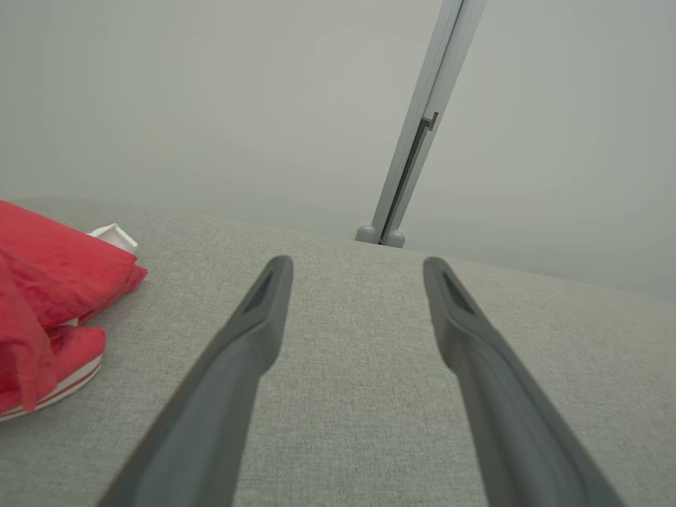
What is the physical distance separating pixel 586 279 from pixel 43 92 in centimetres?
123.0

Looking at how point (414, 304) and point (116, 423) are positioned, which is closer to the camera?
point (116, 423)

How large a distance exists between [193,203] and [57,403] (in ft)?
1.866

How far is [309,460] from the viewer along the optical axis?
20.0 centimetres

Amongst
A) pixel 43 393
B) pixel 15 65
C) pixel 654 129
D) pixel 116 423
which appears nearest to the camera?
pixel 43 393

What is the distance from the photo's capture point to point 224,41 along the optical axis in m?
0.564

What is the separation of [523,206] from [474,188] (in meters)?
0.129

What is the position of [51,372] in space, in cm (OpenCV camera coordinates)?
(-13.9, 5.7, 17.4)

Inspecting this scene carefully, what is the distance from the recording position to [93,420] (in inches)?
7.78

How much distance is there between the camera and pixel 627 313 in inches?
17.14

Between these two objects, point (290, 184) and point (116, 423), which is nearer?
point (116, 423)

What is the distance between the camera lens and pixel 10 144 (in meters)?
0.652

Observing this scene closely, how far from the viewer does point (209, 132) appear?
2.111ft

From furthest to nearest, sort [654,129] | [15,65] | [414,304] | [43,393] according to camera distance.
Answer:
[654,129] > [15,65] > [414,304] > [43,393]

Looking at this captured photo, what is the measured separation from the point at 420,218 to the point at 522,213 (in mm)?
230

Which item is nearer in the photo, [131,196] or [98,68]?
[98,68]

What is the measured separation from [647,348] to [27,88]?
100.6 centimetres

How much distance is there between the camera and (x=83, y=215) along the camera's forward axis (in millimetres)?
380

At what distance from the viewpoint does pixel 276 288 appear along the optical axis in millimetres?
93

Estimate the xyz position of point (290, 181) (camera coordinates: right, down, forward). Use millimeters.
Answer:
(-94, -145, 697)

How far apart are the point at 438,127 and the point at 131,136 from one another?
0.570m

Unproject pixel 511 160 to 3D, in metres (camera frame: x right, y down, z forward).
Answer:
(0.355, -0.191, 0.670)

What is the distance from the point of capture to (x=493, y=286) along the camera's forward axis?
0.412 metres
